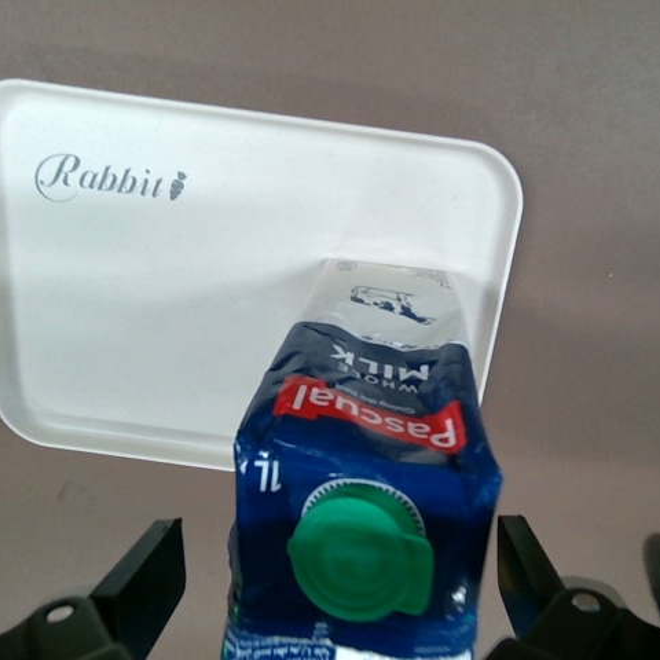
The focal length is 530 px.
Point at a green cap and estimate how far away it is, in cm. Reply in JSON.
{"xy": [362, 553], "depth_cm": 12.7}
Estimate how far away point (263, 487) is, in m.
0.136
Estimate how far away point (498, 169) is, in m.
0.292
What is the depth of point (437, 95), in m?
0.285
